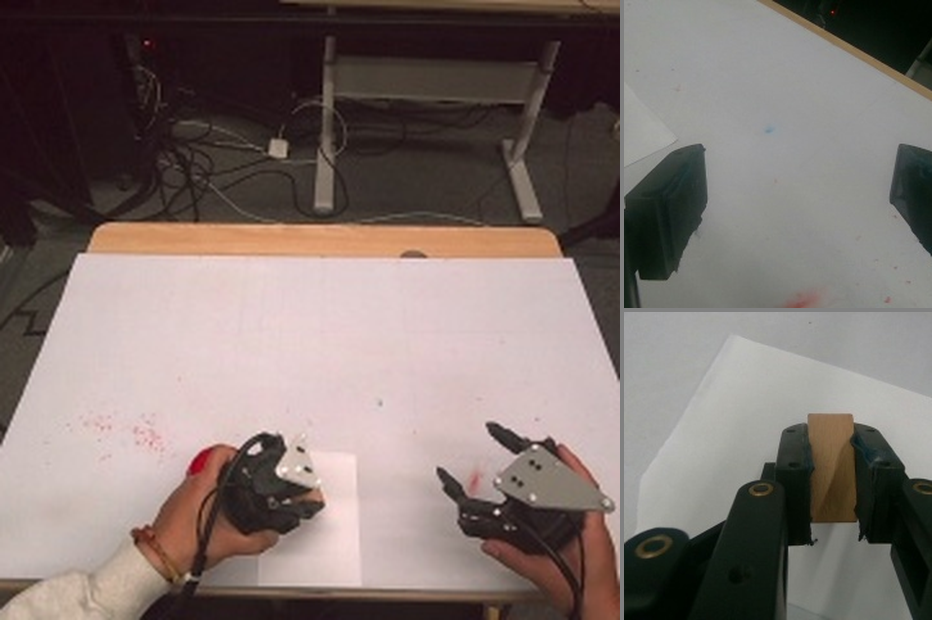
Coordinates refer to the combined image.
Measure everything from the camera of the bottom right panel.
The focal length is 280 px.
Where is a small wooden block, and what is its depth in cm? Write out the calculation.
Location: (831, 466)
Edge pixels: (830, 413), (833, 521)
Size in the image = sqrt((833 - 830)^2 + (521 - 413)^2) = 108 px
Physical size: about 3.9 cm
Depth = focal length * physical size / size in the image = 280 * 3.9 / 108 = 10.1 cm
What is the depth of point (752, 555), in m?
0.056
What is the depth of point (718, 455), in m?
0.130
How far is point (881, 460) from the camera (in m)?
0.083
